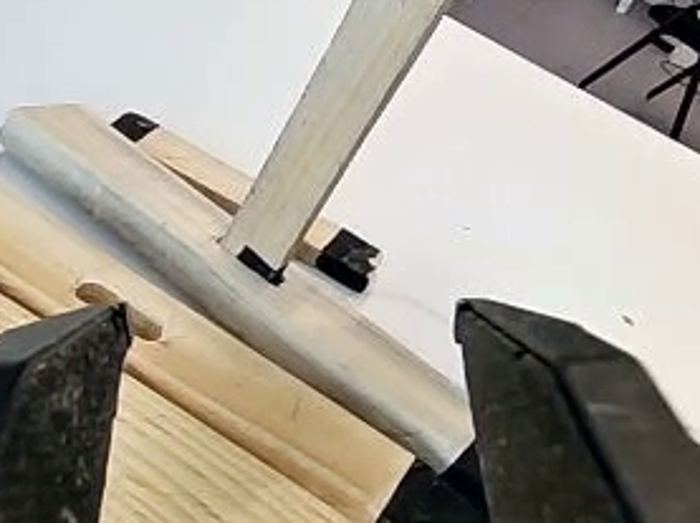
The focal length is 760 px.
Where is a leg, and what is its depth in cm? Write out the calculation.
Location: (324, 365)
Opposite edges: (13, 112), (464, 446)
Apparent span = sqrt((464 - 13)^2 + (446 - 112)^2) = 561 px
Physical span ≈ 20.8 cm
Distance from the camera = focal length * physical span / apparent span = 760 * 20.8 / 561 = 28.2 cm
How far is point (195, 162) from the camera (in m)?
0.329
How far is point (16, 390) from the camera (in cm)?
7.0
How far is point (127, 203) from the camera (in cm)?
27.9
